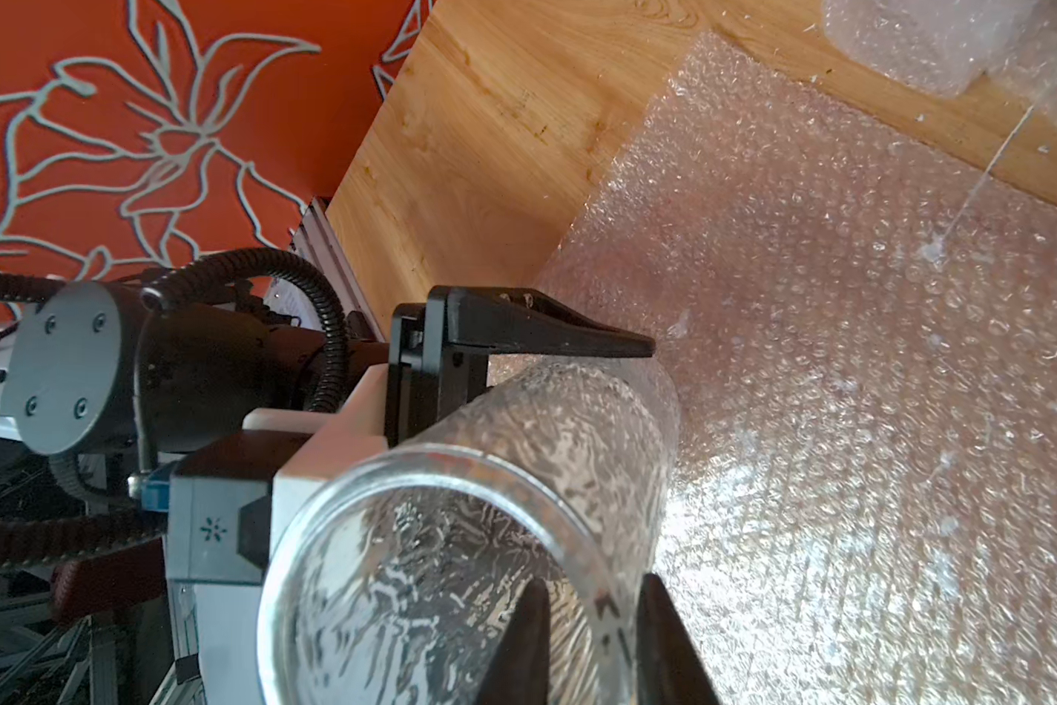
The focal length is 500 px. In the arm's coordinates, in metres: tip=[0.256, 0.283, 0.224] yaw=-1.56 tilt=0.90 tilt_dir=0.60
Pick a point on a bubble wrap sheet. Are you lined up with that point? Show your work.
Bubble wrap sheet: at (989, 557)
Going straight down, the gripper lands at: (824, 511)
Offset right in the picture ≈ 0.067 m
Offset up in the picture ≈ -0.014 m
Picture right, in the arm's axes = (cos(yaw), sin(yaw)) = (cos(-1.56), sin(-1.56)) = (0.011, -1.000)
Picture up, in the arm's axes = (-sin(yaw), cos(yaw)) = (1.000, 0.011)
Move = offset right * picture right + offset up * picture up = 0.067 * (0.011, -1.000) + (-0.014) * (1.000, 0.011) = (-0.013, -0.067) m
Target = tip + move = (0.256, 0.283) + (-0.013, -0.067) = (0.243, 0.216) m
Distance to move = sqrt((-0.013)^2 + (-0.067)^2) = 0.068 m
Lined up (within 0.02 m)? 0.068 >= 0.02, so no
